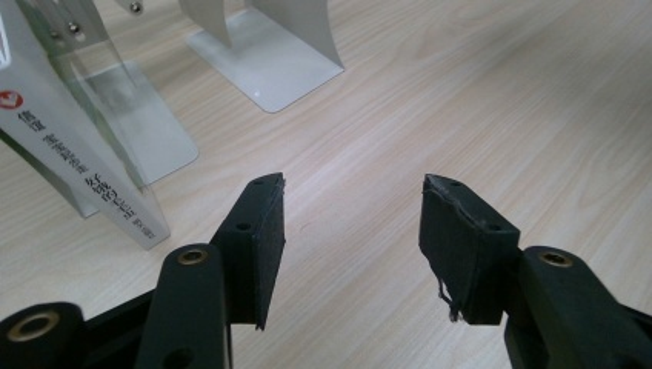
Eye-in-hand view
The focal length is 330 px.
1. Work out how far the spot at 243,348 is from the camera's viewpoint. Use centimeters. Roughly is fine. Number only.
17
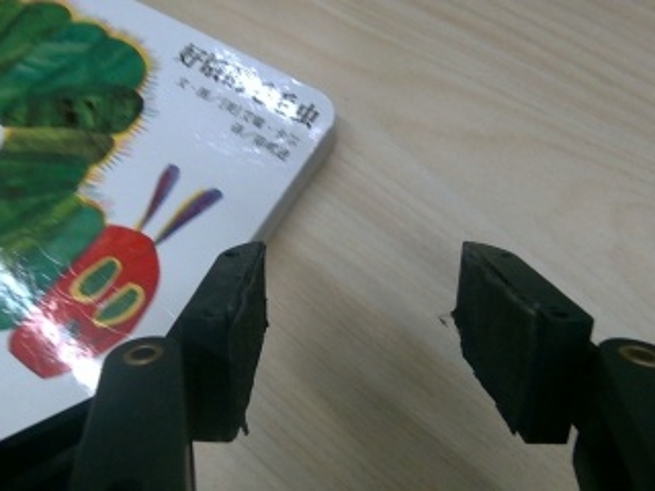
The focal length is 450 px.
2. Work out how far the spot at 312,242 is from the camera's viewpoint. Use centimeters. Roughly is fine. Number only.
14
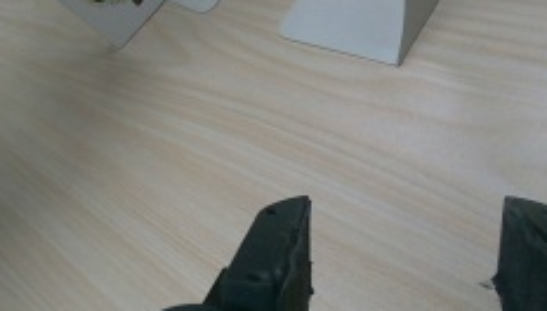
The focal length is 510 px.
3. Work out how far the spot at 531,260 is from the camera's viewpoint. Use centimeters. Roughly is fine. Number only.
8
